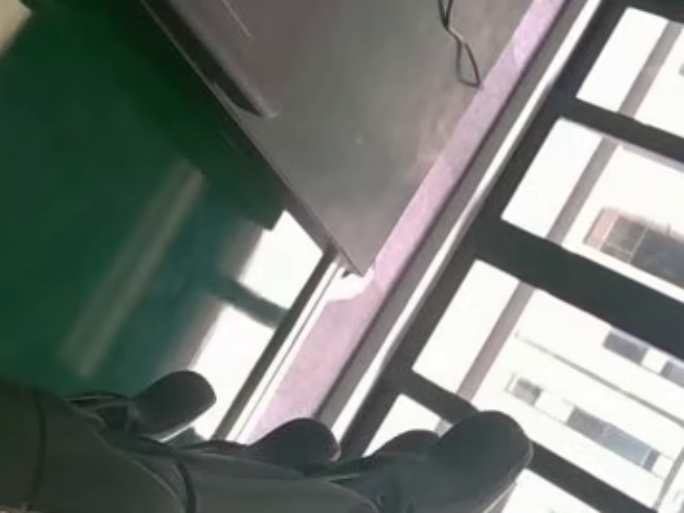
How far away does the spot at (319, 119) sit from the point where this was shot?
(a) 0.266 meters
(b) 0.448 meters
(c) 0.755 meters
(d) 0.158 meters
(b)
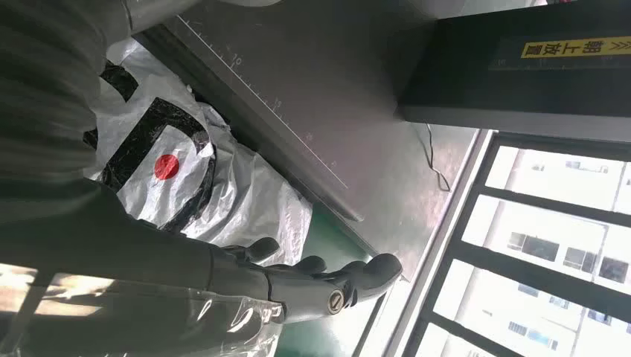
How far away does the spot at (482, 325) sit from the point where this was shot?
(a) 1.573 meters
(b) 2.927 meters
(a)
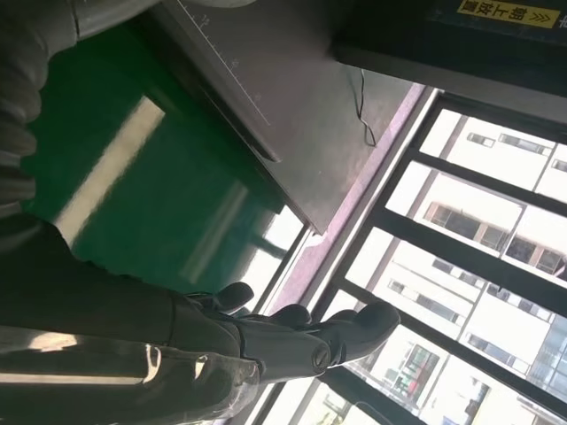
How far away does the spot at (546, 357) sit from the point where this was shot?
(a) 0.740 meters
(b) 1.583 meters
(b)
